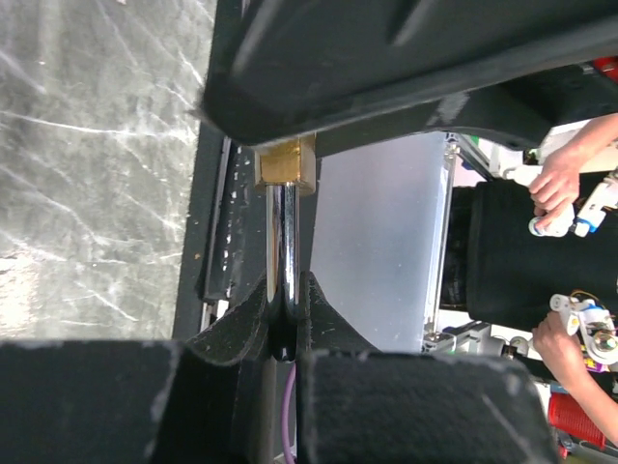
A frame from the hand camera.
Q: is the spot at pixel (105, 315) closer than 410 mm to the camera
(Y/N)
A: Y
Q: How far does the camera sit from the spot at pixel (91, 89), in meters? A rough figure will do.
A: Around 0.23 m.
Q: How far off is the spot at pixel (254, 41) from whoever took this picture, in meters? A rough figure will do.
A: 0.06 m from the camera.
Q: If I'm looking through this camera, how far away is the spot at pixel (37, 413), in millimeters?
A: 31 mm from the camera.
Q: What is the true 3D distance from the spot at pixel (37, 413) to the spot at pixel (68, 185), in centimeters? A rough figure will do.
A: I get 23 cm.
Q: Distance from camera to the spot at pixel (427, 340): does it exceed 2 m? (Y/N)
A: N
